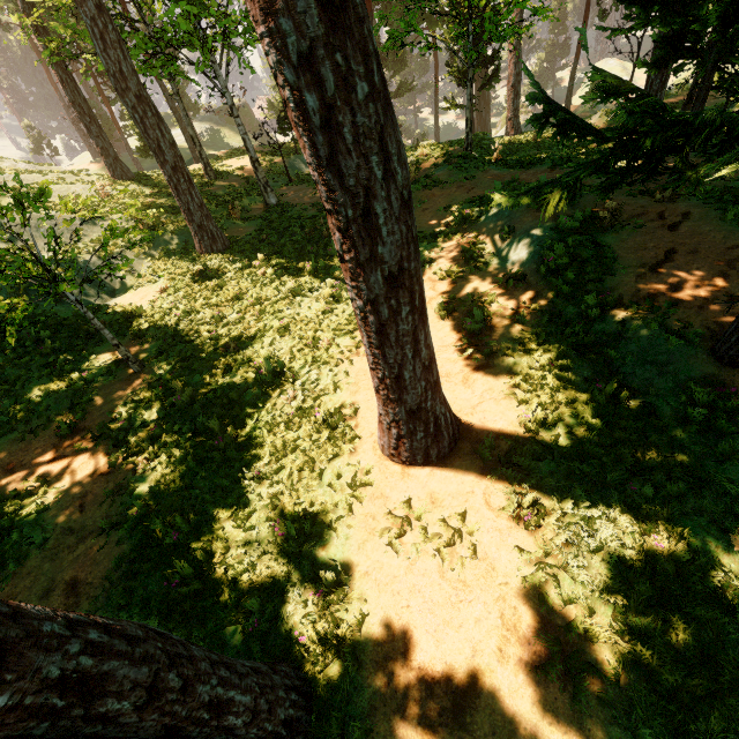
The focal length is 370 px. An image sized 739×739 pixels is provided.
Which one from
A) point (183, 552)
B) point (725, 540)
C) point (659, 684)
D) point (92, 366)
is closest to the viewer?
point (659, 684)

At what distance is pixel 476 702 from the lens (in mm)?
3854

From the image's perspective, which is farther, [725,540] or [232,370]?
[232,370]

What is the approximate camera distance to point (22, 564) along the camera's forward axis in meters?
6.37

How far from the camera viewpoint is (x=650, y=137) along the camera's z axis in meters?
3.72

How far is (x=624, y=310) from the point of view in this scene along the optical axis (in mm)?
7004

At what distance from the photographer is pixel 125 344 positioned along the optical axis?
11.6 metres

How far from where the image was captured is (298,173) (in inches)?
976

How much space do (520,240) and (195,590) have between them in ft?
34.2

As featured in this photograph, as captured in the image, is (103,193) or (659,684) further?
(103,193)

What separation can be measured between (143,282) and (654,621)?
17.6 metres

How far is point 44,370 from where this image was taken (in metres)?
10.3

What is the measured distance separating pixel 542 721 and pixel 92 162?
6780cm

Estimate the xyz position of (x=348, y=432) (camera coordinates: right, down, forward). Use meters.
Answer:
(-0.40, 1.19, 6.98)

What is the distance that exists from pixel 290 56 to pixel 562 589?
5.89m

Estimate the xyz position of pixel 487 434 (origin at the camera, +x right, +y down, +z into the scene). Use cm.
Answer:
(196, 108, 613)

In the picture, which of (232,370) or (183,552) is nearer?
(183,552)

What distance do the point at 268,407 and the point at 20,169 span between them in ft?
87.4

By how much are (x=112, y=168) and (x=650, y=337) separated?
28.7 m

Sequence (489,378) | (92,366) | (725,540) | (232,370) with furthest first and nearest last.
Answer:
(92,366), (232,370), (489,378), (725,540)

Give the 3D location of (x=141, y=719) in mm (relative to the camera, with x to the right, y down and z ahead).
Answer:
(-1419, 2180, 2299)

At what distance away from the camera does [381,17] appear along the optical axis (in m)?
13.7

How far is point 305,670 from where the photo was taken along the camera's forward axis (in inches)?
174
